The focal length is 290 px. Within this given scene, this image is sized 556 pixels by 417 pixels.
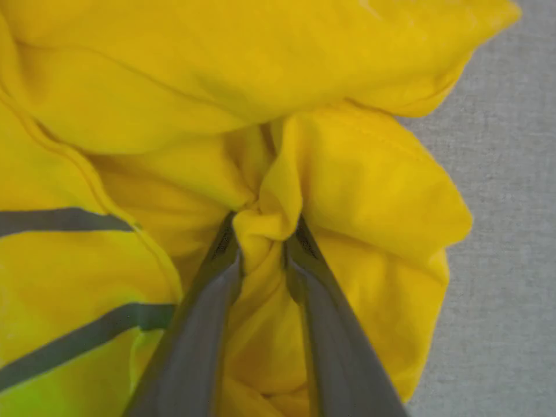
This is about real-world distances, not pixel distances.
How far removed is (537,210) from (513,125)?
3.4 cm

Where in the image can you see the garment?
(116, 98)

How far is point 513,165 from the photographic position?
0.357 feet

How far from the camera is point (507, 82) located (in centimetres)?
10.5

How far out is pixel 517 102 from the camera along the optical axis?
106 mm

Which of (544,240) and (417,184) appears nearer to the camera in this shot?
(417,184)

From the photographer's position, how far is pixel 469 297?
0.381 feet

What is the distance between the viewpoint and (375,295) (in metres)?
0.101

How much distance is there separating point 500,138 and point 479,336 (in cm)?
7.9

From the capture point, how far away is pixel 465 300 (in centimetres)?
11.6

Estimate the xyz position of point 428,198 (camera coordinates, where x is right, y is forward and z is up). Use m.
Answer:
(0.048, 0.094, 0.003)

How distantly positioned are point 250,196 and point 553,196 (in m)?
0.116

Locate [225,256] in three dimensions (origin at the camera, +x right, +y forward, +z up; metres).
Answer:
(-0.016, 0.082, -0.014)

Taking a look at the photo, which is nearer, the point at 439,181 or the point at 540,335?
the point at 439,181

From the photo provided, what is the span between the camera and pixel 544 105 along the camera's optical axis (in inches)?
4.21

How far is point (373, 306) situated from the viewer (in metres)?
0.101

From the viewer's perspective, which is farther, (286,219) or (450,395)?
(450,395)
